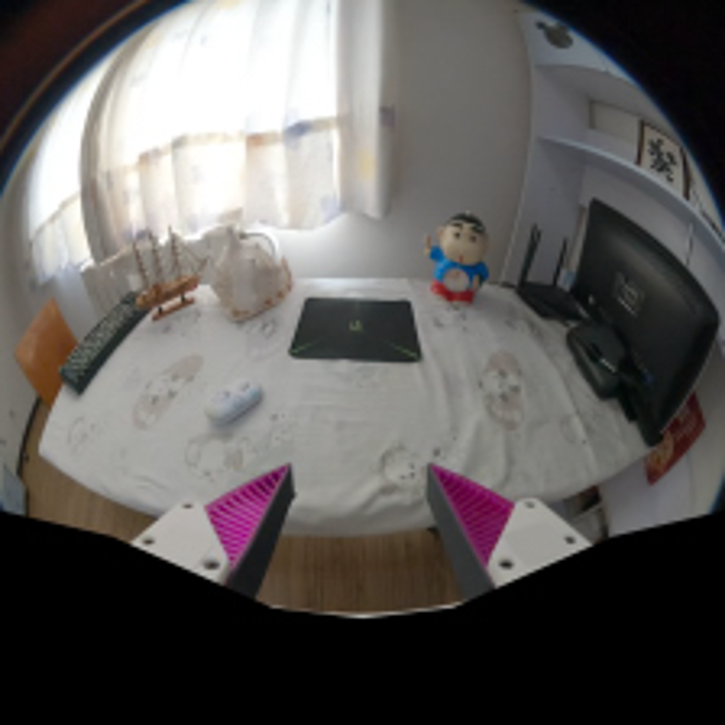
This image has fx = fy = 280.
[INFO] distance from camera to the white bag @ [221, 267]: 56.5 centimeters
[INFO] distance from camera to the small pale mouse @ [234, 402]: 40.9 centimeters
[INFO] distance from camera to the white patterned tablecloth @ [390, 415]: 44.0 centimeters
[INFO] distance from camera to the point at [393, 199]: 76.9 centimeters
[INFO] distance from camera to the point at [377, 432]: 41.8 centimeters
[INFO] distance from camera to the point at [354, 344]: 54.9 centimeters
